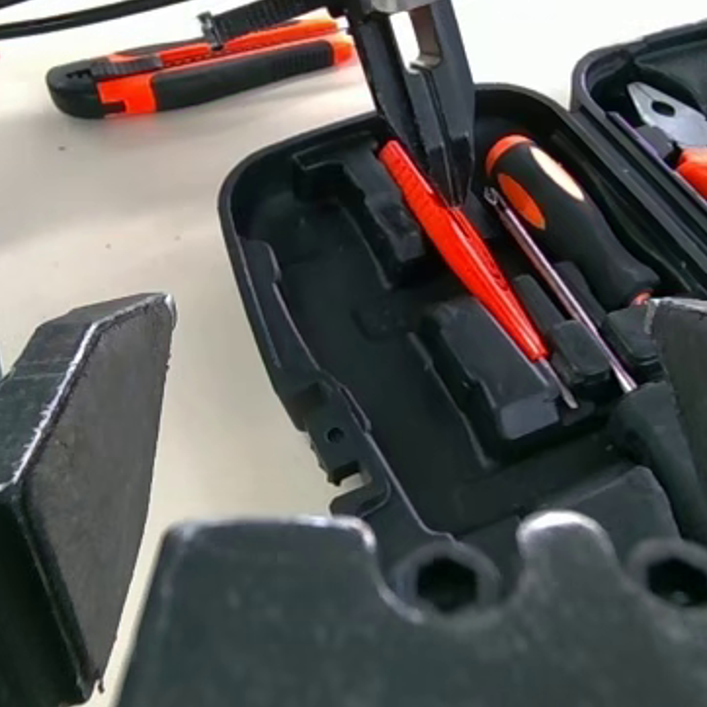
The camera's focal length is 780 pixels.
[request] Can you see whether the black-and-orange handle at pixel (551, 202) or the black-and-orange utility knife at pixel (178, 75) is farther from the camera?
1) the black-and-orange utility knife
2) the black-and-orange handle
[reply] 1) the black-and-orange utility knife
